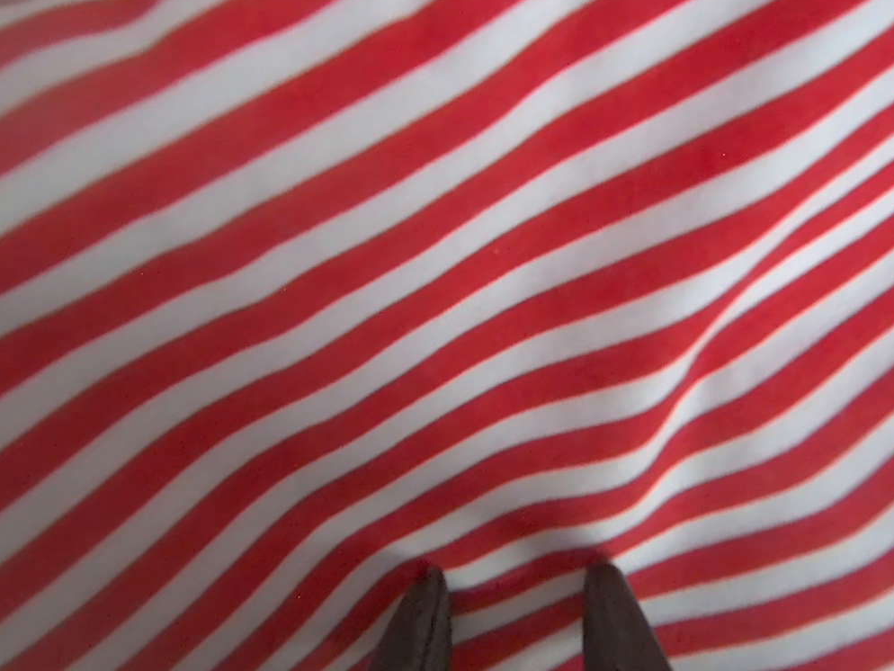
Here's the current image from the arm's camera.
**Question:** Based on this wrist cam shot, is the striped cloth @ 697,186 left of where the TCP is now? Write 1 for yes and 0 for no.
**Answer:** 0

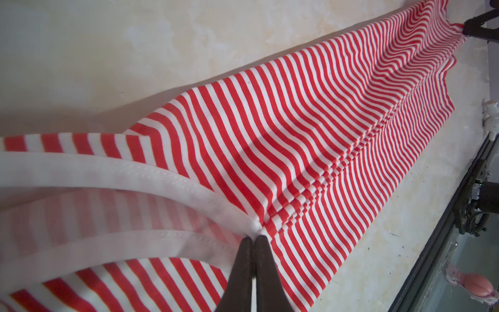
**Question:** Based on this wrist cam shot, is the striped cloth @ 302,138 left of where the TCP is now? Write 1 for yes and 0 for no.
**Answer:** 0

